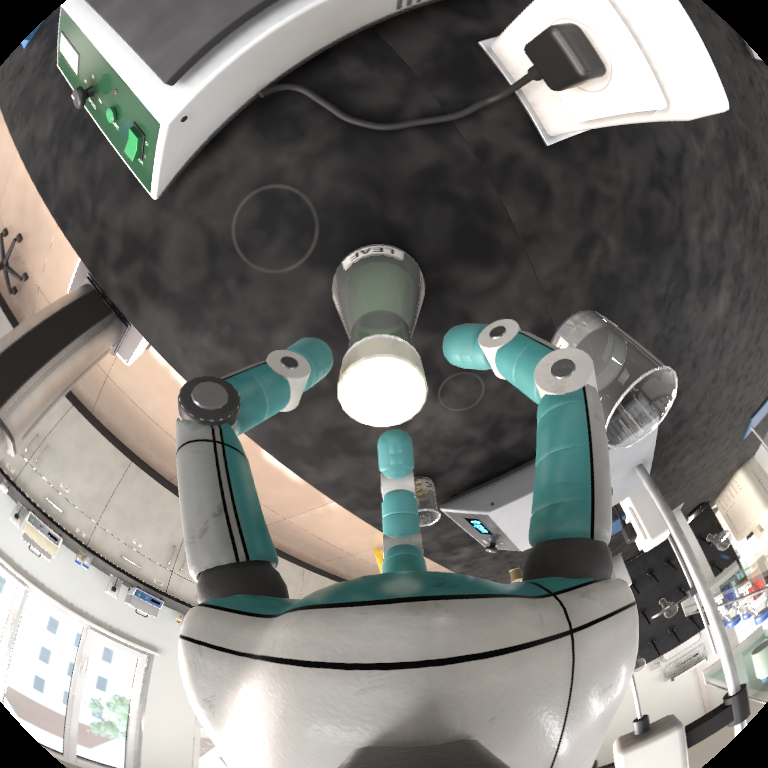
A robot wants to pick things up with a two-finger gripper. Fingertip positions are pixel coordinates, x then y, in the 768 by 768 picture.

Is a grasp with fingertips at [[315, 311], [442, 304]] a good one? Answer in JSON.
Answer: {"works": false, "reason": "slips"}

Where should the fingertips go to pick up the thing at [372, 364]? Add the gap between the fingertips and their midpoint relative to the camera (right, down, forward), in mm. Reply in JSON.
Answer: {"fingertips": [[322, 359], [439, 354]], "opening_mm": 59, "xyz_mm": [-2, -14, 149]}

